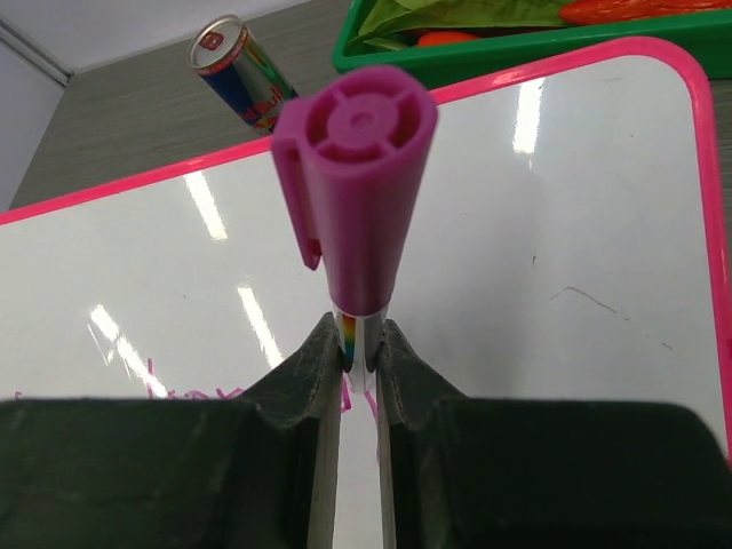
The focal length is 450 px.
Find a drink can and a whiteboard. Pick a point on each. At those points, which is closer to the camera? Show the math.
Drink can: pixel (224, 54), depth ~ 32.5 cm
Whiteboard: pixel (555, 280), depth ~ 16.6 cm
Depths: 16.6 < 32.5
Answer: whiteboard
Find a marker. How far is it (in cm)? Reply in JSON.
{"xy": [349, 143], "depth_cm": 4.4}
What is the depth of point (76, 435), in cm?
3.3
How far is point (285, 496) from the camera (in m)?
0.056
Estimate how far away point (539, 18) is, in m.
0.333
